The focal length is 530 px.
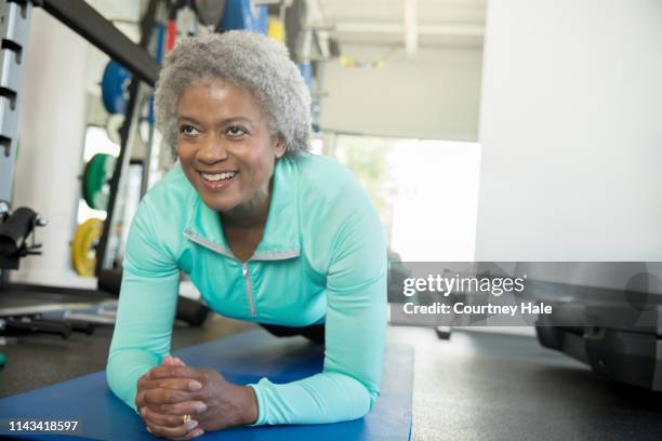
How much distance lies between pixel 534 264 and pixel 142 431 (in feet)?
2.90

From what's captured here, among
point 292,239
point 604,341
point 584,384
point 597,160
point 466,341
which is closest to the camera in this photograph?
point 292,239

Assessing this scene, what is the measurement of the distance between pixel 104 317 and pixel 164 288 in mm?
1670

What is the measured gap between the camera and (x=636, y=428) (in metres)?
1.31

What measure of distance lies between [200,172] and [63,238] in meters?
3.27

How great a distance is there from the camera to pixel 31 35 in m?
3.57

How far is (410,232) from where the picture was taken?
6.45ft

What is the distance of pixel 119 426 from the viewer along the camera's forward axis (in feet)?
2.84

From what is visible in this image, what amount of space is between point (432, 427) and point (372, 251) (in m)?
0.47

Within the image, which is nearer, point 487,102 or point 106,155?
point 487,102

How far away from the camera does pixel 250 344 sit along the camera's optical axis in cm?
195

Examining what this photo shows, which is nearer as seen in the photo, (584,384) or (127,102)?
(584,384)

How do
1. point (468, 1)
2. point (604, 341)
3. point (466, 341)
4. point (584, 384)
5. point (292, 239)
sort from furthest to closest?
point (466, 341)
point (468, 1)
point (584, 384)
point (604, 341)
point (292, 239)

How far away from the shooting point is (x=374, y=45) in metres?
4.65

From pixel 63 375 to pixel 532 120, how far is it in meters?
1.33

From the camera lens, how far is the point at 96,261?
2.75m

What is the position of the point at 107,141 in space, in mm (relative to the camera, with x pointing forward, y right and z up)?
(4250, -1805, 642)

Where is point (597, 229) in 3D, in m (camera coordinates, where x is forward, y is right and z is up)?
(1.19, 0.60, -0.02)

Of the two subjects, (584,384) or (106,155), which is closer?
(584,384)

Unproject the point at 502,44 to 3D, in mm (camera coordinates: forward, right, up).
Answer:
(1294, 422, 432)

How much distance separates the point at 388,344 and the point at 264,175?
1.38 metres

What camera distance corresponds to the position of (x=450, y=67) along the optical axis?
405 centimetres

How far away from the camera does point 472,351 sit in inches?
104
